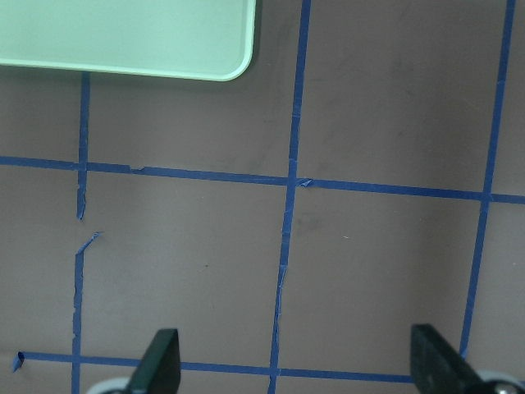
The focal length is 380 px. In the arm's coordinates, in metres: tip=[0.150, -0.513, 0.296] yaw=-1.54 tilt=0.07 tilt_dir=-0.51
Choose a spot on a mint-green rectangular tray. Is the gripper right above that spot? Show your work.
Mint-green rectangular tray: at (124, 33)
Going straight down, the gripper lands at: (268, 235)
Gap right in the picture ≈ -0.154 m
Gap up in the picture ≈ 0.234 m
Picture right, in the arm's axes = (cos(yaw), sin(yaw)) = (cos(-1.54), sin(-1.54)) = (0.031, -1.000)
Picture up, in the arm's axes = (-sin(yaw), cos(yaw)) = (1.000, 0.031)
Move = gap right · picture right + gap up · picture up = -0.154 · (0.031, -1.000) + 0.234 · (1.000, 0.031) = (0.229, 0.161) m
Target = tip + move = (0.150, -0.513) + (0.229, 0.161) = (0.379, -0.352) m
Length of the move = √(0.229² + 0.161²) = 0.280 m
Lined up (within 0.02 m)? 0.280 ≥ 0.02, so no
